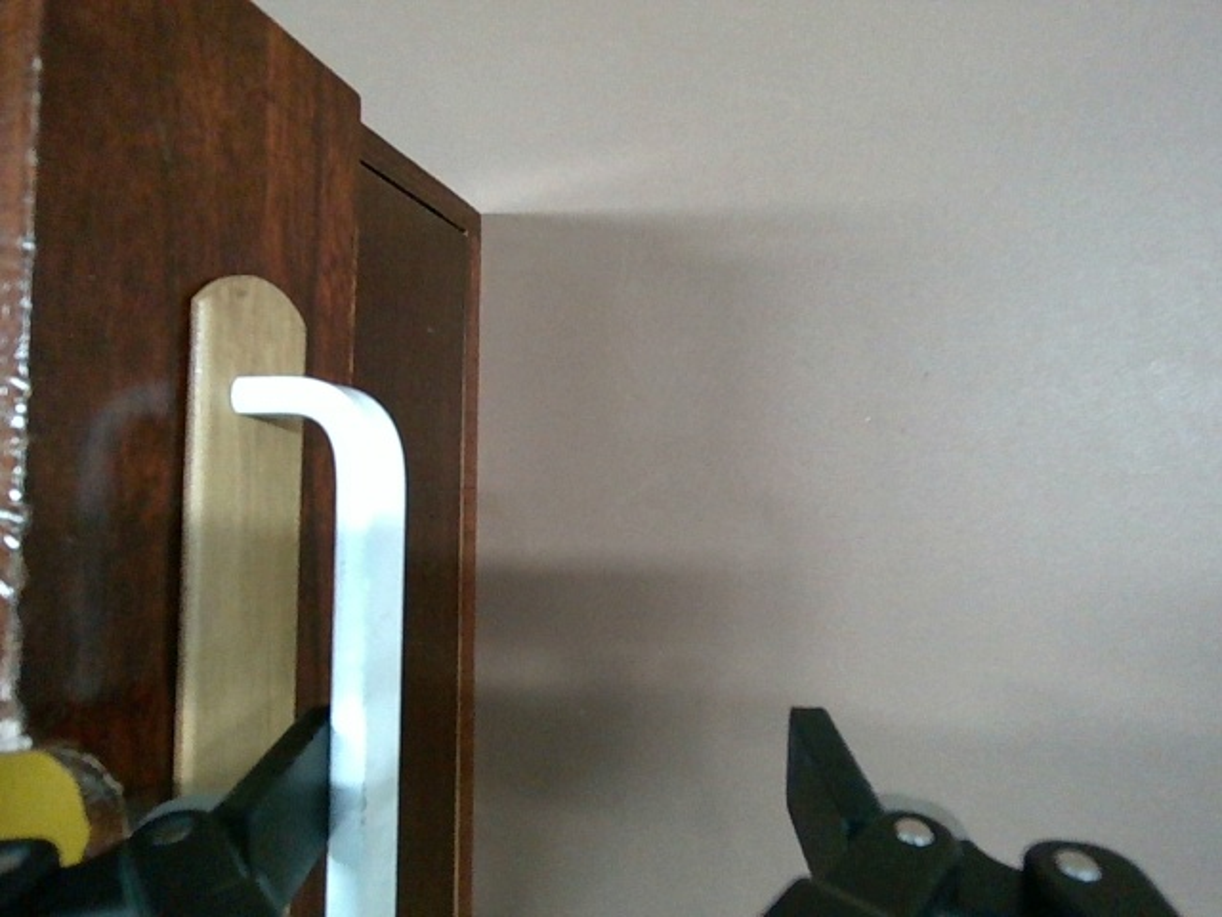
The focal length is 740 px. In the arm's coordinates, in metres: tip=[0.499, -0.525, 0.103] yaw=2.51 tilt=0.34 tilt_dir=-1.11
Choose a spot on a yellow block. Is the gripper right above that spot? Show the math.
Yellow block: at (41, 793)
Spot straight below the gripper: (681, 654)
Offset right in the image ≈ -0.061 m
Offset up in the image ≈ 0.009 m (measured in the arm's xy plane; from this camera angle, the point appears below the landing spot)
Image right, in the arm's axes = (cos(yaw), sin(yaw)) = (cos(2.51), sin(2.51)) = (-0.807, 0.590)
Image up, in the arm's axes = (-sin(yaw), cos(yaw)) = (-0.590, -0.807)
Move = offset right × image right + offset up × image up = -0.061 × (-0.807, 0.590) + 0.009 × (-0.590, -0.807) = (0.044, -0.043) m
New position = tip + move = (0.499, -0.525) + (0.044, -0.043) = (0.543, -0.568) m
Distance to move = √(0.044² + (-0.043)²) = 0.062 m
Lined up (within 0.02 m)? 0.062 ≥ 0.02, so no
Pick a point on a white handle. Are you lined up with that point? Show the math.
White handle: at (371, 478)
Spot straight below the gripper: (681, 654)
Offset right in the image ≈ -0.022 m
Offset up in the image ≈ 0.058 m
Image right, in the arm's axes = (cos(yaw), sin(yaw)) = (cos(2.51), sin(2.51)) = (-0.807, 0.590)
Image up, in the arm's axes = (-sin(yaw), cos(yaw)) = (-0.590, -0.807)
Move = offset right × image right + offset up × image up = -0.022 × (-0.807, 0.590) + 0.058 × (-0.590, -0.807) = (-0.016, -0.060) m
New position = tip + move = (0.499, -0.525) + (-0.016, -0.060) = (0.483, -0.585) m
Distance to move = √((-0.016)² + (-0.060)²) = 0.062 m
Lined up (within 0.02 m)? 0.062 ≥ 0.02, so no
